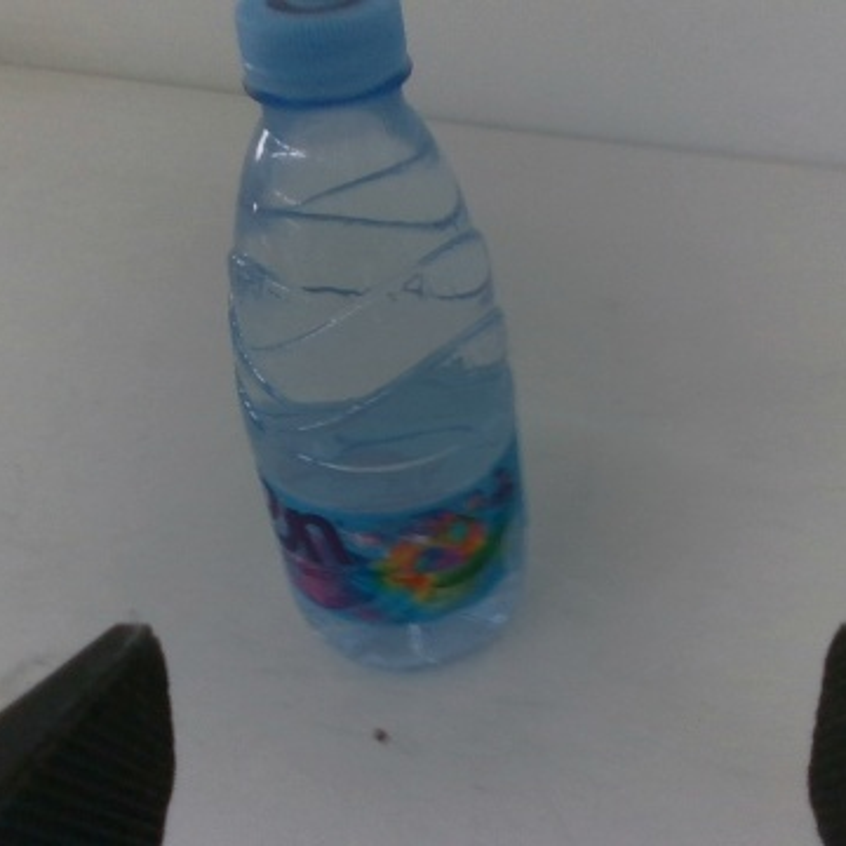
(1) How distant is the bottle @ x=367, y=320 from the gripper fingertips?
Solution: 0.112 m.
